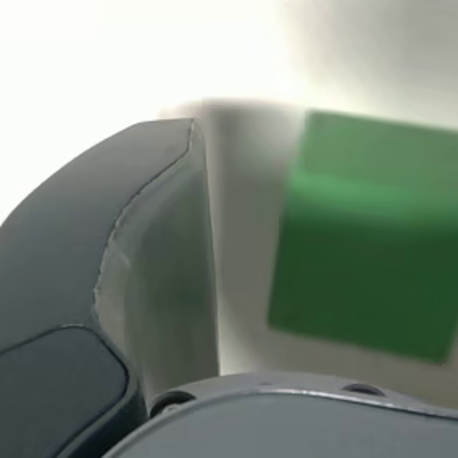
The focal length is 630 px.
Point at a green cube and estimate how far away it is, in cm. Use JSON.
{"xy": [386, 221], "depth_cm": 12.4}
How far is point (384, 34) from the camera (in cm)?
14.8
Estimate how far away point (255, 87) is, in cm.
16.1
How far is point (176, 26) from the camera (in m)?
0.16
